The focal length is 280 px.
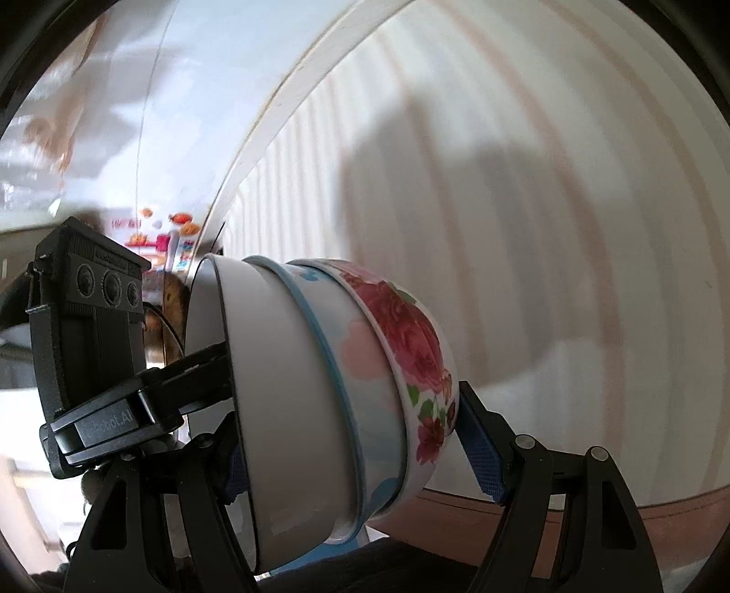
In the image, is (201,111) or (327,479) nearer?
(327,479)

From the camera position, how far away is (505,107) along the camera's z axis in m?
0.133

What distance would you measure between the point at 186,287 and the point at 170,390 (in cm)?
62.9

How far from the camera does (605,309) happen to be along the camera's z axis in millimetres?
107

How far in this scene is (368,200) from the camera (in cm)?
23.3

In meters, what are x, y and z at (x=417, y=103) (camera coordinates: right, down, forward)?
(0.042, -0.172, 0.184)

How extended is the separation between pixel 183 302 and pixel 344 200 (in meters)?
0.499

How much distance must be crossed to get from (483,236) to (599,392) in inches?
4.55

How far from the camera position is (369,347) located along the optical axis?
0.080 meters

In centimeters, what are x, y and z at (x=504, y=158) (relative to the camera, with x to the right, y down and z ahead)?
(8.6, -9.6, 14.2)

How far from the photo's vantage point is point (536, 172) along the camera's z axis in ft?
0.422

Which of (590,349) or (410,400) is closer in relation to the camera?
(410,400)

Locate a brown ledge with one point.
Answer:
[662, 520]

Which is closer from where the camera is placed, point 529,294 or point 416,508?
point 529,294

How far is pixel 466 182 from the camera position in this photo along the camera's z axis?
0.164 m

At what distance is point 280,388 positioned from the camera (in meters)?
0.063

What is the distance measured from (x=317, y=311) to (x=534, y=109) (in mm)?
179

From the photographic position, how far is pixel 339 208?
10.38 inches
